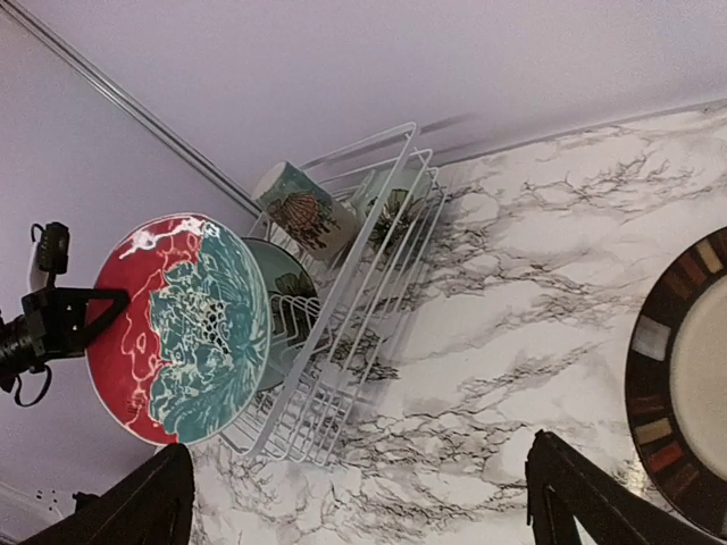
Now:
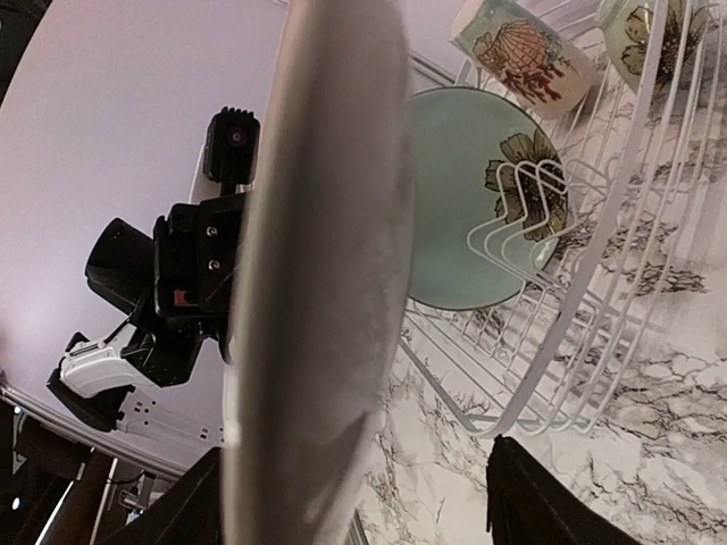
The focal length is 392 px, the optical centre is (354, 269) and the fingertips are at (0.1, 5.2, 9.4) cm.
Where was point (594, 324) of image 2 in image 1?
[329, 401]
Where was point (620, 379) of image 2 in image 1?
[345, 434]
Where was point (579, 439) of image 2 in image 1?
[324, 474]
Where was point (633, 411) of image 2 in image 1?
[355, 453]
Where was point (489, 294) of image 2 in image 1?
[262, 383]
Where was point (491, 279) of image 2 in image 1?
[263, 373]
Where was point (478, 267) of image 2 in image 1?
[253, 363]
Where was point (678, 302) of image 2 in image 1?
[382, 386]
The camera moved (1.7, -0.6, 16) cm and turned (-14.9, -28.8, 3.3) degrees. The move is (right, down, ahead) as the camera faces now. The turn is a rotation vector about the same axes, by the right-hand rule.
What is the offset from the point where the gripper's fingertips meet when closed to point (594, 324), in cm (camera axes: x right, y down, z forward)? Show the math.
Match in image 1: (329, 401)
Lens distortion: too large to triangulate
Depth ≈ 25.9 cm
Right of the camera ≈ 18.4 cm
Down from the camera ≈ 4.2 cm
From the fingertips = (right, down, depth) - fingertips = (18.4, 4.2, 25.9) - (0.1, 5.2, 9.4) = (18.3, -1.0, 16.5) cm
Would closing now pinch that exact spot? no
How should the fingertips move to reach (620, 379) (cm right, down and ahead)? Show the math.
Match in image 1: (345, 434)
Lens distortion: too large to triangulate
Depth ≈ 21.7 cm
Right of the camera ≈ 18.2 cm
Down from the camera ≈ 7.5 cm
From the fingertips = (right, down, depth) - fingertips = (18.2, 7.5, 21.7) - (0.1, 5.2, 9.4) = (18.1, 2.3, 12.3) cm
Would closing now pinch that exact spot? no
